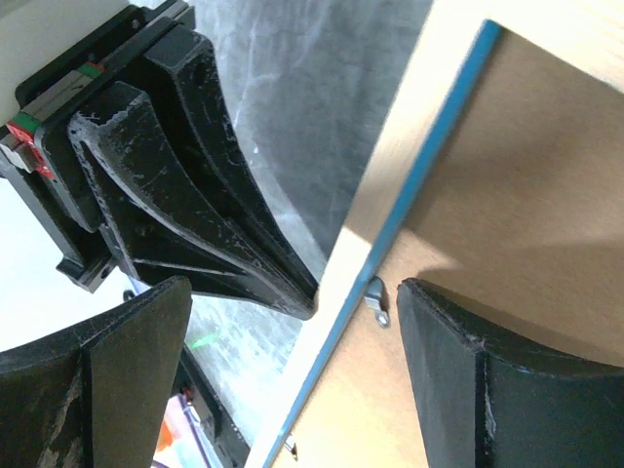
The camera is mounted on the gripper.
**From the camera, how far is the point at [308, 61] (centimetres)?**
17.3 cm

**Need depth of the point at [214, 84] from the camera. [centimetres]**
14.2 cm

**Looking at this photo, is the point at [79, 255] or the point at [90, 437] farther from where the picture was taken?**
The point at [79, 255]

